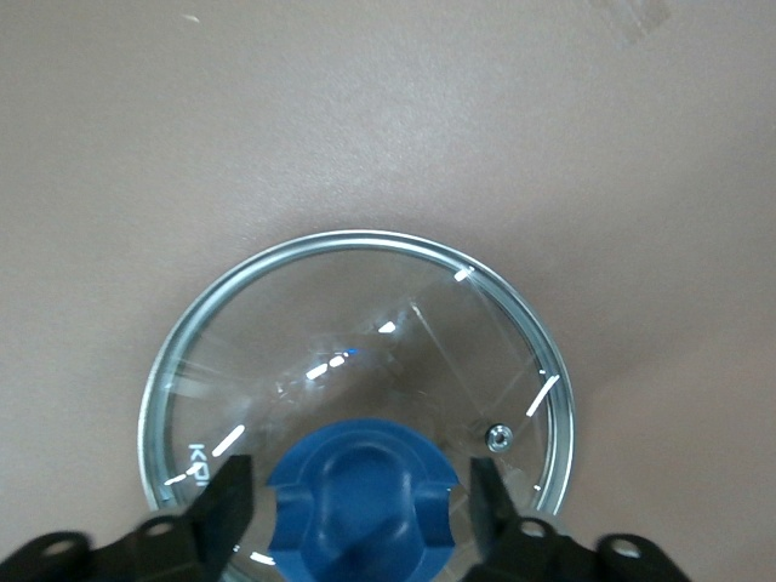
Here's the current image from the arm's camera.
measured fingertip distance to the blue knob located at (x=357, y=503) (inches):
0.6
